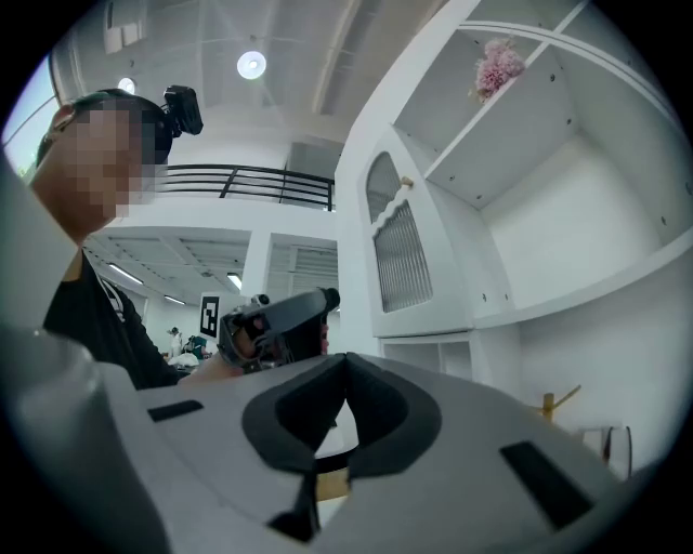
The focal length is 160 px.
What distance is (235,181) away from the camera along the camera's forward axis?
2.01 metres

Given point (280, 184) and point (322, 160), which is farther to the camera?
point (322, 160)

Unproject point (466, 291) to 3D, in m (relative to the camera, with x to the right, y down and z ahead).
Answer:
(0.189, 0.026, 0.222)

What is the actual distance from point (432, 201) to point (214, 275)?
4175mm

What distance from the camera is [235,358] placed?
6.10 inches

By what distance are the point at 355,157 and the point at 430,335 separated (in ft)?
6.05

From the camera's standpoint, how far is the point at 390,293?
410 mm

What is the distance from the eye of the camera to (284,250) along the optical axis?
92.56 inches

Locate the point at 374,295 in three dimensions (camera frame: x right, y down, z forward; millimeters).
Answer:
(83, 62, 473)

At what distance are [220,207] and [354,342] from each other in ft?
6.87

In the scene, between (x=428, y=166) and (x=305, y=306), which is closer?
(x=305, y=306)

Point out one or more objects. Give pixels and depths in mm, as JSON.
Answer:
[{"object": "door", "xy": [401, 254], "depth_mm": 377}]

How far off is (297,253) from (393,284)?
2.27 metres

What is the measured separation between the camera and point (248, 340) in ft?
0.54

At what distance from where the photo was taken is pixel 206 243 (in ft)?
7.16

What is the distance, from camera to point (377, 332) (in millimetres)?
435

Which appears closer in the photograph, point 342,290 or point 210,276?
point 342,290

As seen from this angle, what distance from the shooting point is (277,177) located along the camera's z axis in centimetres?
231.9
